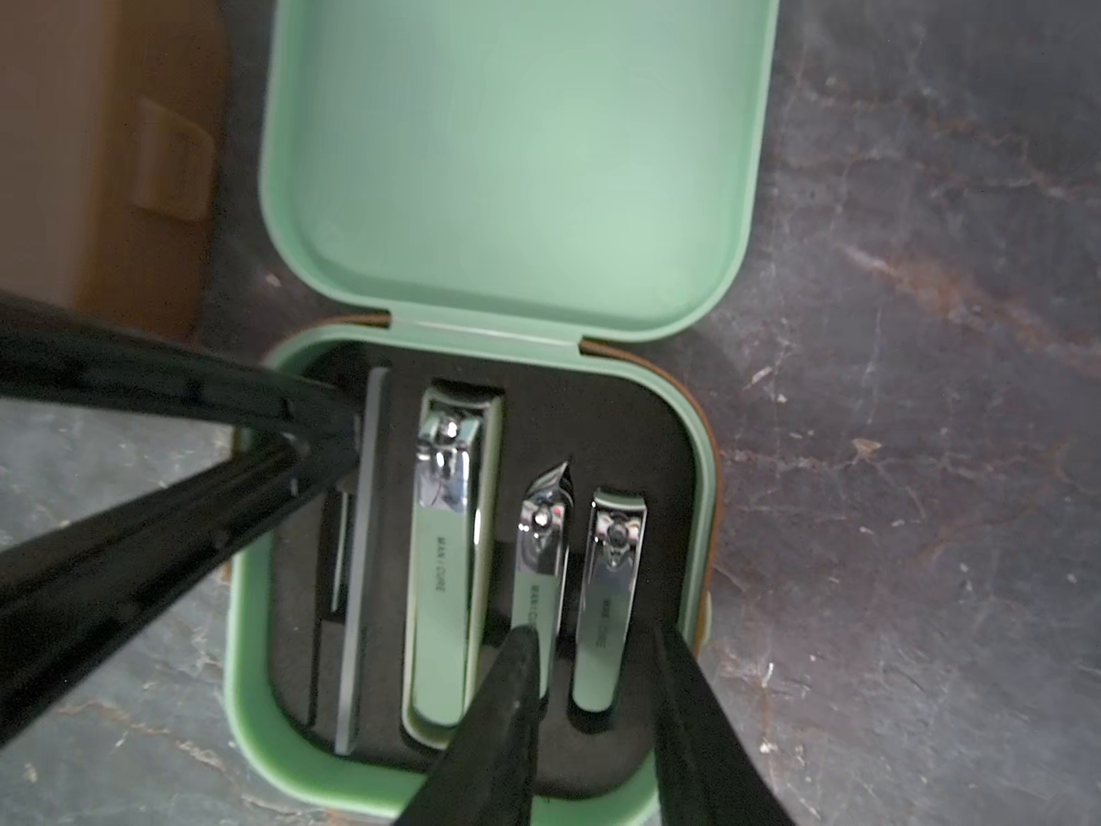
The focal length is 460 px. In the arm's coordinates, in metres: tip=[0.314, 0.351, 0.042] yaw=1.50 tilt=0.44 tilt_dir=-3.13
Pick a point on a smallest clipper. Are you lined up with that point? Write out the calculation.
Smallest clipper: at (608, 595)
Going straight down, the gripper lands at: (603, 611)
Offset right in the picture ≈ 0.001 m
Offset up in the picture ≈ 0.004 m
Picture right, in the arm's axes = (cos(yaw), sin(yaw)) = (cos(1.50), sin(1.50)) = (0.071, 0.997)
Picture up, in the arm's axes = (-sin(yaw), cos(yaw)) = (-0.997, 0.071)
Move = offset right × picture right + offset up × picture up = 0.001 × (0.071, 0.997) + 0.004 × (-0.997, 0.071) = (-0.004, 0.001) m
Target = tip + move = (0.314, 0.351) + (-0.004, 0.001) = (0.310, 0.352) m
Distance to move = √((-0.004)² + 0.001²) = 0.004 m
Lined up (within 0.02 m)? 0.004 < 0.02, so yes
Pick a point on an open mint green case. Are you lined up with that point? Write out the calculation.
Open mint green case: at (492, 178)
Going straight down, the gripper lands at: (603, 611)
Offset right in the picture ≈ -0.028 m
Offset up in the picture ≈ 0.102 m
Picture right, in the arm's axes = (cos(yaw), sin(yaw)) = (cos(1.50), sin(1.50)) = (0.071, 0.997)
Picture up, in the arm's axes = (-sin(yaw), cos(yaw)) = (-0.997, 0.071)
Move = offset right × picture right + offset up × picture up = -0.028 × (0.071, 0.997) + 0.102 × (-0.997, 0.071) = (-0.104, -0.021) m
Target = tip + move = (0.314, 0.351) + (-0.104, -0.021) = (0.210, 0.330) m
Distance to move = √((-0.104)² + (-0.021)²) = 0.106 m
Lined up (within 0.02 m)? 0.106 ≥ 0.02, so no
